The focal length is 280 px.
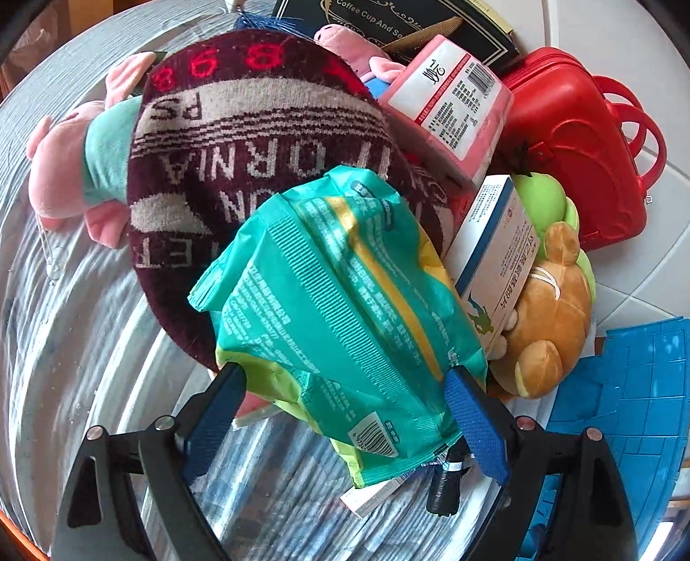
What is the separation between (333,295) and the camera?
0.09 metres

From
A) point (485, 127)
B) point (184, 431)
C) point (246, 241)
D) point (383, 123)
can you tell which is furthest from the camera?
point (485, 127)

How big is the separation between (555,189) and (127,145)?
33.2 centimetres

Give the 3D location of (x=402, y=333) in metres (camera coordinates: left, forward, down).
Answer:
(-0.020, 0.094, 0.018)

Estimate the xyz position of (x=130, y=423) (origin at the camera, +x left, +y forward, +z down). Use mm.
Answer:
(159, 135, 104)

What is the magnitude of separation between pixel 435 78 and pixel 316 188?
0.441ft

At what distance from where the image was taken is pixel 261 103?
0.305ft

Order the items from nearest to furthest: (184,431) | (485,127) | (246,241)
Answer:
(184,431)
(246,241)
(485,127)

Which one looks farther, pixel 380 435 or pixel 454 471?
pixel 454 471

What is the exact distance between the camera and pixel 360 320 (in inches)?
3.48

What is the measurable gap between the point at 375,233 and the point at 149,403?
19.2cm

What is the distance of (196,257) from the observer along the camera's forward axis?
0.366 feet

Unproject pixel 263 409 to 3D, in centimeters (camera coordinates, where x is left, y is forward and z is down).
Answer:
(4.6, 13.8, 7.2)

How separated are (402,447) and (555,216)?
22.8 centimetres

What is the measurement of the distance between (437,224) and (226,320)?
10.4 centimetres

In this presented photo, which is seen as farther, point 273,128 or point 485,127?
point 485,127

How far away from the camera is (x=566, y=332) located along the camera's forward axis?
0.463 ft

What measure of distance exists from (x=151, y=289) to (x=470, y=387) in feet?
0.47

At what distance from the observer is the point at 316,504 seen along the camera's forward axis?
0.18 m

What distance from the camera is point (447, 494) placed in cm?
20.8

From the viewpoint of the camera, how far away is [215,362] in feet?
0.40

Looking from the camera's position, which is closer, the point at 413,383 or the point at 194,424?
the point at 194,424

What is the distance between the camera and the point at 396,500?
212 mm
